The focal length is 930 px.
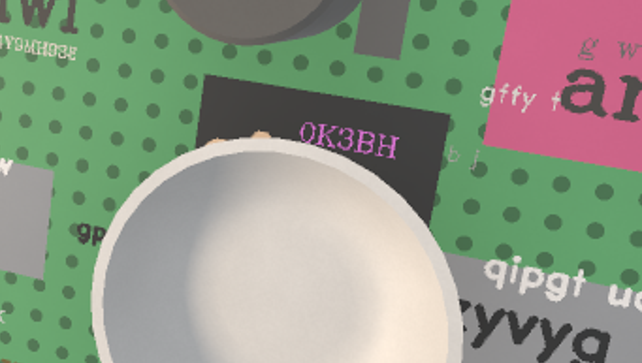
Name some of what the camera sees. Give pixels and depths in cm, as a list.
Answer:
- bowl (277, 320): 22.8 cm

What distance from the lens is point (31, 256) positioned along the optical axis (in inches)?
9.53

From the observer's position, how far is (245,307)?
229mm

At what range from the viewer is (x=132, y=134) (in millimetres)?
231

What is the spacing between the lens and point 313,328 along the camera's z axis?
227 millimetres

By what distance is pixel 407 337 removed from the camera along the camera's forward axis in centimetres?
21.7

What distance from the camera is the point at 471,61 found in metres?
0.213
